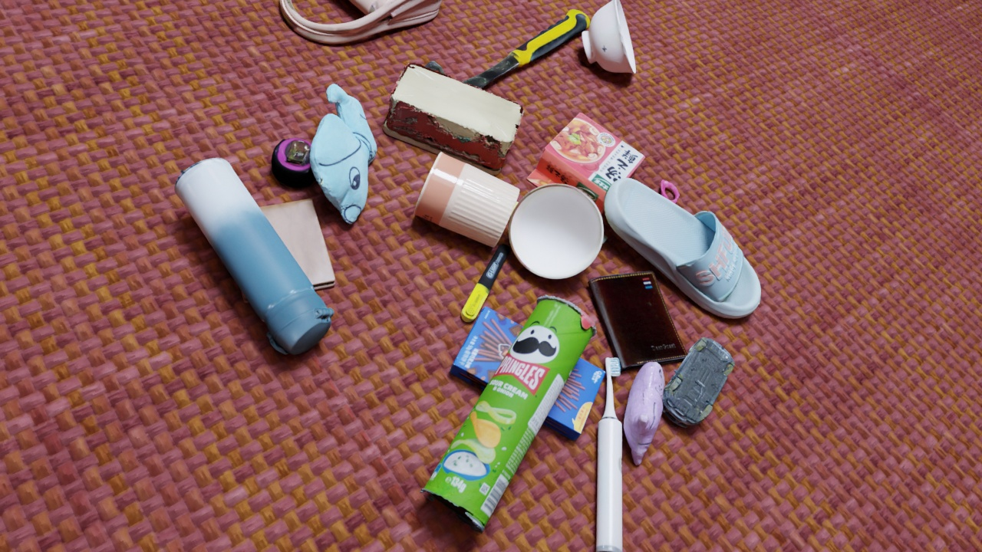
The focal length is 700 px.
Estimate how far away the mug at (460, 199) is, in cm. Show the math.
Edge pixels: (424, 181), (509, 219)
Actual size ≈ 11.4 cm
Size in pixels = √((509 - 424)² + (219 - 181)²) = 93 px
Depth = focal length · actual size / size in pixels = 700 · 11.4 / 93 = 85.8 cm
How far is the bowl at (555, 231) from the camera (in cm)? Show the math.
Edge pixels: (507, 231), (604, 231)
Actual size ≈ 11.8 cm
Size in pixels = 604 - 507 = 97 px
Depth = focal length · actual size / size in pixels = 700 · 11.8 / 97 = 85.2 cm
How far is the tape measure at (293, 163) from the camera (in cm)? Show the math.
Edge pixels: (293, 138), (293, 188)
Actual size ≈ 5.9 cm
Size in pixels = 188 - 138 = 50 px
Depth = focal length · actual size / size in pixels = 700 · 5.9 / 50 = 82.6 cm
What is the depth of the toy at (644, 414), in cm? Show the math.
Edge pixels: (658, 363), (635, 465)
Actual size ≈ 11.5 cm
Size in pixels = √((658 - 635)² + (465 - 363)²) = 105 px
Depth = focal length · actual size / size in pixels = 700 · 11.5 / 105 = 76.7 cm
